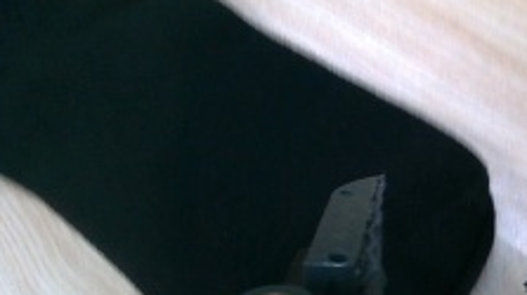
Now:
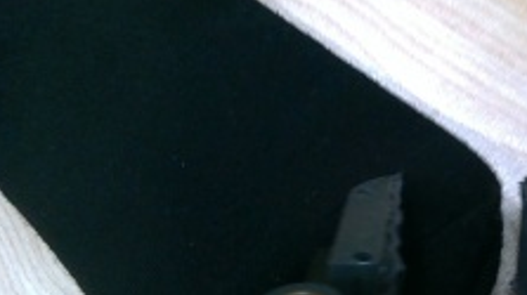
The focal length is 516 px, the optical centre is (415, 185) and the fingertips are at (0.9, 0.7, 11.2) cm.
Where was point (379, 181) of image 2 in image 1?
[361, 183]
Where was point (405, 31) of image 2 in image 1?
[371, 56]
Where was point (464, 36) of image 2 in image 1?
[419, 59]
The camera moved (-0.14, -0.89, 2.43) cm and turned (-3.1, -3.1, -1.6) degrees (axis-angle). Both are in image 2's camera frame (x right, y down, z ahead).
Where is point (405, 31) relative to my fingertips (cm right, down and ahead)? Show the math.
In image 1: (371, 56)
Lens distortion: small
With the camera's turn undone = (371, 56) rotated by (3.1, 3.1, 1.6) degrees = (403, 26)
Shift in y = 26 - 31 = -5 px, too small to triangulate
Depth by eye: about 13.5 cm
Right of the camera = (x - centre x) * depth / focal length = (405 - 415) * 13.5 / 516 = -0.3 cm
Down from the camera = (y - centre y) * depth / focal length = (31 - 185) * 13.5 / 516 = -4.0 cm
Offset = (right, down, depth) - fingertips = (-0.3, -4.0, 13.5) - (0.9, 0.7, 11.2) = (-1.2, -4.7, 2.3) cm
Between the fingers? no
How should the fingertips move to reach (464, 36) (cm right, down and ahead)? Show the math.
In image 1: (419, 59)
Lens distortion: small
With the camera's turn undone = (419, 59) rotated by (3.1, 3.1, 1.6) degrees = (451, 29)
Shift in x = 451 - 464 = -13 px
Pixels from centre = 451 - 415 = 36 px
Depth = (focal length * move right - pixels from centre * move ahead) / shift = (516 * (-0.14) - 36 * 2.43) / (-13) = (-72.24 - 87.48) / (-13) = -159.72 / (-13) = 12.3 cm
Right of the camera = (x - centre x) * depth / focal length = (464 - 415) * 12.3 / 516 = 1.2 cm
Down from the camera = (y - centre y) * depth / focal length = (36 - 185) * 12.3 / 516 = -3.6 cm
Offset = (right, down, depth) - fingertips = (1.2, -3.6, 12.3) - (0.9, 0.7, 11.2) = (0.3, -4.3, 1.1) cm
Between the fingers? no
